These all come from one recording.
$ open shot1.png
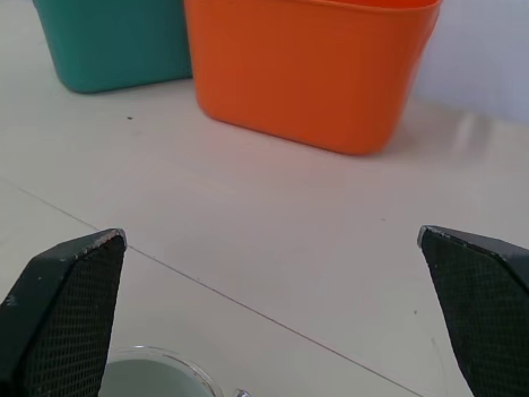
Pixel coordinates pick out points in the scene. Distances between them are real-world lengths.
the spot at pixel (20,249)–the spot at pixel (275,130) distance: 26.9cm
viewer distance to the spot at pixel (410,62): 39.6cm
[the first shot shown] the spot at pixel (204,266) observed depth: 32.6cm
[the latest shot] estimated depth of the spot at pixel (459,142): 48.9cm
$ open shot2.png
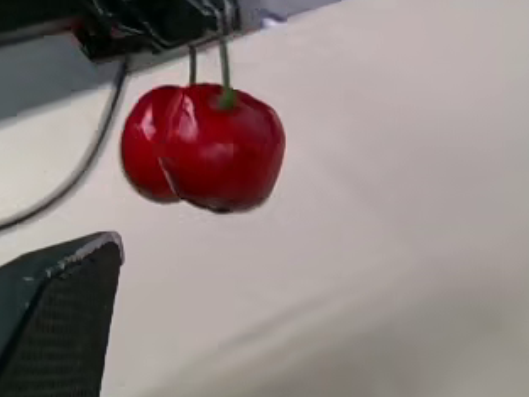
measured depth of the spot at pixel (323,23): 78.8cm
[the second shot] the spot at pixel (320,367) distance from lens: 38.3cm
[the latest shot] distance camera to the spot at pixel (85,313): 8.4cm
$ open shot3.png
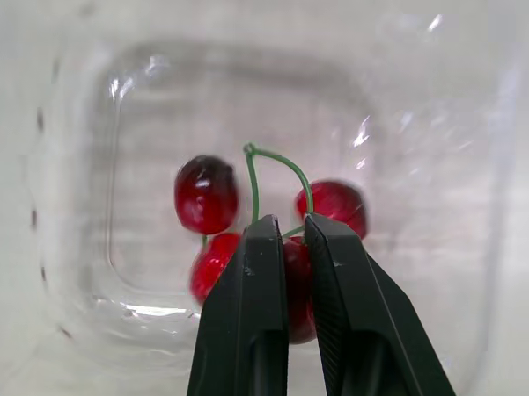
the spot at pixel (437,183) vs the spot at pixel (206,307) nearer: The spot at pixel (206,307)
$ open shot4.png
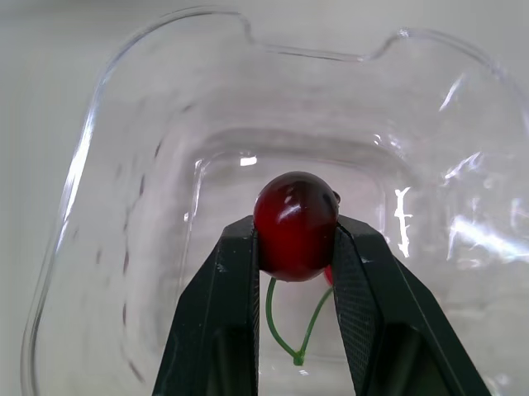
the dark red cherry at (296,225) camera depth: 8.3cm
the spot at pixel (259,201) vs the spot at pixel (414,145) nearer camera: The spot at pixel (259,201)
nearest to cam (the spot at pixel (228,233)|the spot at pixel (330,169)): The spot at pixel (228,233)
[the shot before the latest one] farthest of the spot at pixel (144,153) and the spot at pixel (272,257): The spot at pixel (144,153)
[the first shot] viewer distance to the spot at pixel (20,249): 32.8cm
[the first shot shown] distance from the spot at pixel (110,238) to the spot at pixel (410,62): 36.7cm
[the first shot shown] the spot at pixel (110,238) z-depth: 9.1cm
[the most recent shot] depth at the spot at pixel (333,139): 17.5cm
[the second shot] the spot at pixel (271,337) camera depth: 40.8cm
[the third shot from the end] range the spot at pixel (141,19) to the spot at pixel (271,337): 26.3cm
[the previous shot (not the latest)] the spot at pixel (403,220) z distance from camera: 16.7cm
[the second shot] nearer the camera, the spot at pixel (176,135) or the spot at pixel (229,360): The spot at pixel (176,135)
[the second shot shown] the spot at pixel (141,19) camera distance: 18.5cm
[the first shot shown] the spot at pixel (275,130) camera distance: 47.0cm
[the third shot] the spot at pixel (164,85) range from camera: 15.3cm
